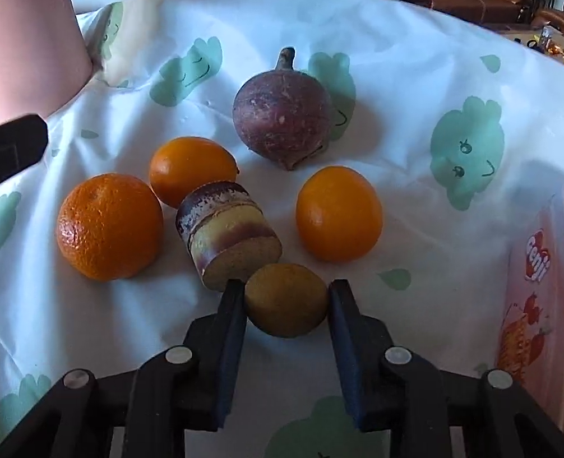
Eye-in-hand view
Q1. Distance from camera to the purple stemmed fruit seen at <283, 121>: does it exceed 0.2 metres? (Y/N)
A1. N

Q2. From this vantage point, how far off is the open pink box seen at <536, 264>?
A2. roughly 0.11 metres

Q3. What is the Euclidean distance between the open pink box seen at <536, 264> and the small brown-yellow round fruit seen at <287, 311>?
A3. roughly 0.10 metres

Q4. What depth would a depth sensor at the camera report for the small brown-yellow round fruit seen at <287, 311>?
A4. roughly 0.11 metres

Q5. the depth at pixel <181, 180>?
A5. roughly 0.14 metres

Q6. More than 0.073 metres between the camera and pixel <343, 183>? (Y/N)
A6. Y

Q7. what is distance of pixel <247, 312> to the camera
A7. roughly 0.11 metres

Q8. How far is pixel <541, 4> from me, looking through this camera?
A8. roughly 2.23 metres

